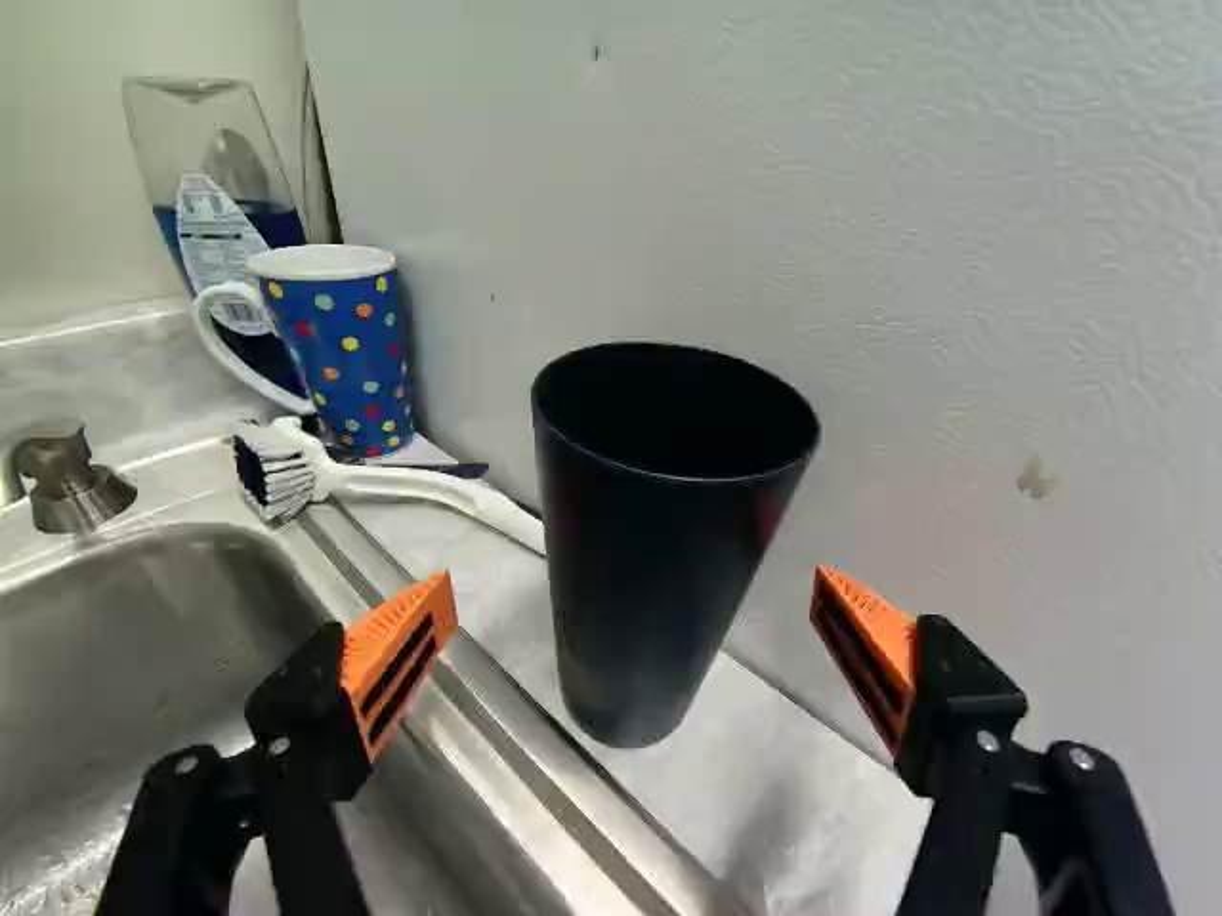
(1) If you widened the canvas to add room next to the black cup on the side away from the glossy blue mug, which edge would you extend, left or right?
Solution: right
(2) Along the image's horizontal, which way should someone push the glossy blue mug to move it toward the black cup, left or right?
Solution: right
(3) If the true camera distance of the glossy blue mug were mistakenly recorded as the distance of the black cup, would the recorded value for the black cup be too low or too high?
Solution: too high
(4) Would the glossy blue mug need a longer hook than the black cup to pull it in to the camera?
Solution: yes
